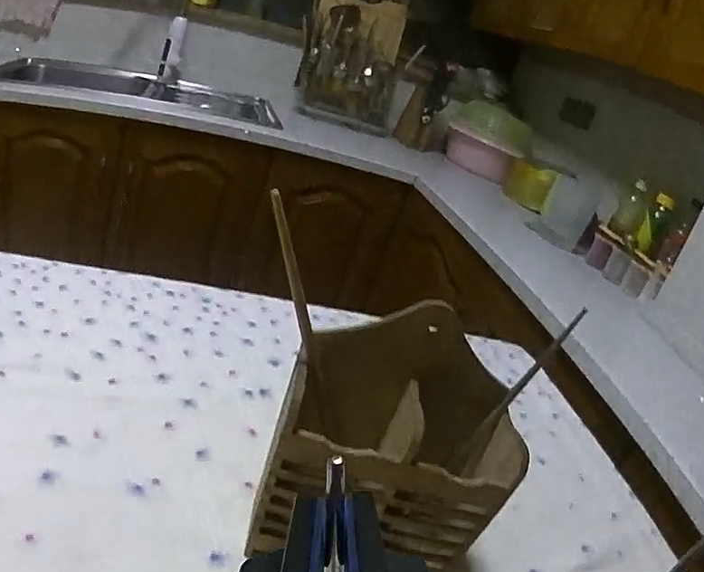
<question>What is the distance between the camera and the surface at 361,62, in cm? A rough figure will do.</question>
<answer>156</answer>
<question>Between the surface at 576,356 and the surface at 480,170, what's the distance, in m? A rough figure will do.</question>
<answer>1.07</answer>
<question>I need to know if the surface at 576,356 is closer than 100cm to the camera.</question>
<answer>yes</answer>
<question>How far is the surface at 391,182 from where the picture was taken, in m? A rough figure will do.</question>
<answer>1.39</answer>
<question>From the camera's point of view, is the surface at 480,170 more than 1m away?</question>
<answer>yes</answer>
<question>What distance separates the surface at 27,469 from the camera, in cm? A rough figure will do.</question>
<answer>32</answer>
